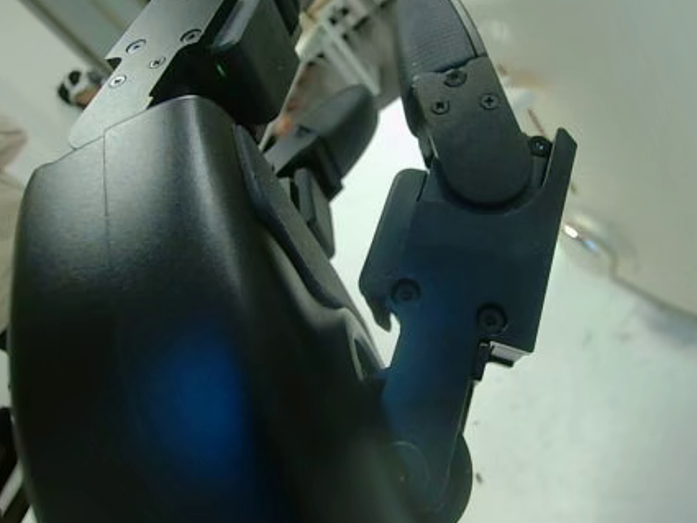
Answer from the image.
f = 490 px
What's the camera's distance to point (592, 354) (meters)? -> 0.230 meters
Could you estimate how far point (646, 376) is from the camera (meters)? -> 0.207 meters
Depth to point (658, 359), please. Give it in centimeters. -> 20.8 centimeters
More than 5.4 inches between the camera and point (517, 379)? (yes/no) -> Yes
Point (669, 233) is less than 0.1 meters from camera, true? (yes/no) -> No
